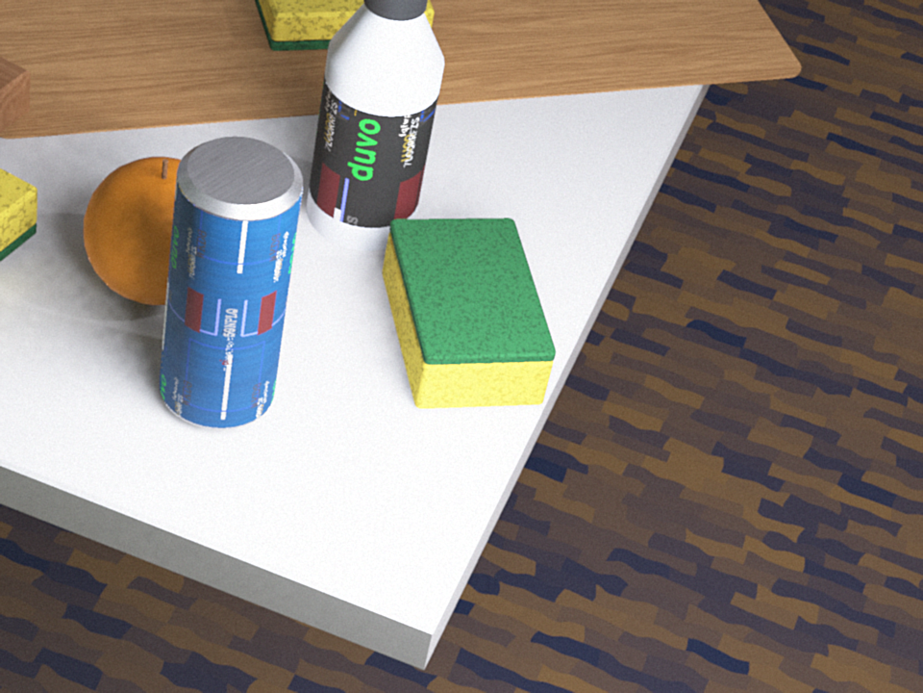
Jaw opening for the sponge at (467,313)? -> Approximately 6.9 cm.
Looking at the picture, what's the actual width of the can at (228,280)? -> Approximately 5.2 cm.
